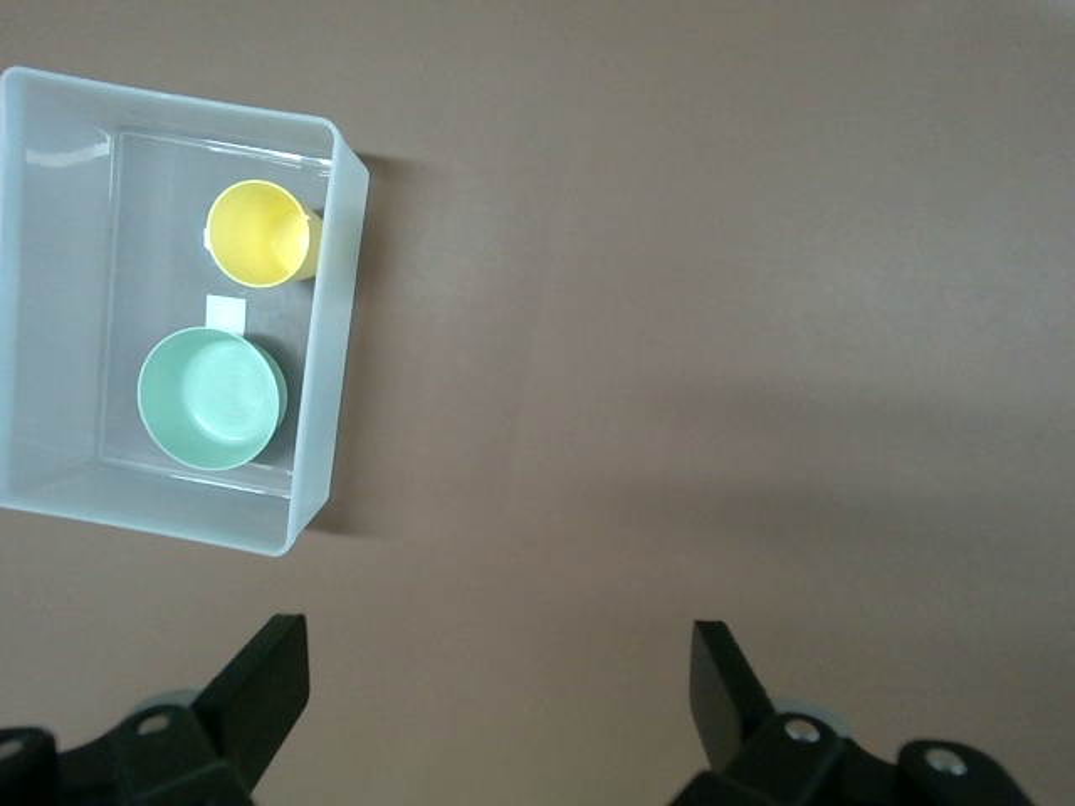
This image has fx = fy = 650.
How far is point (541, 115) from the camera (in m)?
0.54
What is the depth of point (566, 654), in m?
0.60
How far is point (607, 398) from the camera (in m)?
0.57
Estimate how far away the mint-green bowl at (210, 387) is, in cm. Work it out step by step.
Physical size ≈ 11.7 cm
Opposite edges: (144, 366), (274, 431)
Size in the image = √((274 − 144)² + (431 − 366)²) = 145 px
Distance from the camera = focal length × physical size / size in the image = 650 × 11.7 / 145 = 52.4 cm
